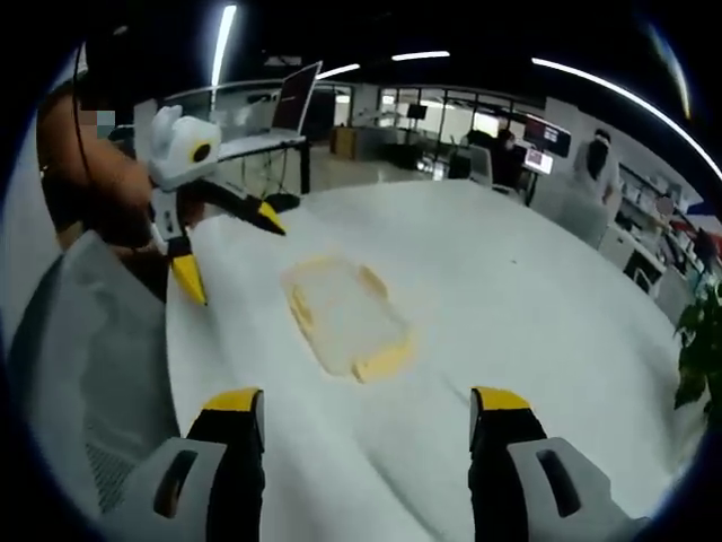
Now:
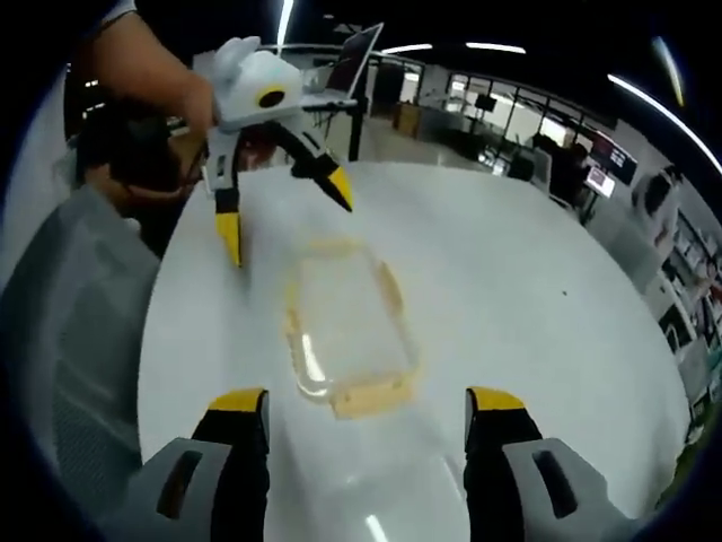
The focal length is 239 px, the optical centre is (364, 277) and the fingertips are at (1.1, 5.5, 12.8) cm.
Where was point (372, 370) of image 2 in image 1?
[377, 343]
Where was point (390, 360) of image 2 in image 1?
[388, 334]
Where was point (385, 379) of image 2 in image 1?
[388, 348]
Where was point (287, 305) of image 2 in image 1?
[294, 312]
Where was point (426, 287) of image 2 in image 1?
[401, 279]
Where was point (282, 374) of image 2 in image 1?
[307, 361]
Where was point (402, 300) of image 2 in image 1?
[386, 290]
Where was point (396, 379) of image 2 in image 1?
[397, 346]
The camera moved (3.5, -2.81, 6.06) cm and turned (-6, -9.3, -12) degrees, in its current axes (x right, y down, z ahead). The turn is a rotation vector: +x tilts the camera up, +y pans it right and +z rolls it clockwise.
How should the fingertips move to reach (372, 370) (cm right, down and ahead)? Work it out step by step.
In image 1: (377, 343)
Lens distortion: small
Without the rotation = (377, 343) rotated by (6, 9.3, 12) degrees = (404, 323)
Shift in y = 323 - 370 = -47 px
Pixels from centre = 323 - 277 = 46 px
Depth = (focal length · move down - pixels from centre · move ahead) / shift = (239 · (-2.81) - 46 · 6.06) / (-47) = (-671.59 - 278.76) / (-47) = -950.35 / (-47) = 20.2 cm
Right of the camera ≈ 0.8 cm
Down from the camera ≈ 8.3 cm
From the fingertips = (right, down, depth) - fingertips = (0.8, 8.3, 20.2) - (1.1, 5.5, 12.8) = (-0.3, 2.8, 7.4) cm
Between the fingers? no
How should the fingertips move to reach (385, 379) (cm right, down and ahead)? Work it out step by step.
In image 1: (388, 348)
Lens distortion: too large to triangulate
Depth by eye ≈ 18.8 cm
Right of the camera ≈ 1.8 cm
Down from the camera ≈ 8.6 cm
From the fingertips = (right, down, depth) - fingertips = (1.8, 8.6, 18.8) - (1.1, 5.5, 12.8) = (0.7, 3.1, 6.0) cm
Between the fingers? no
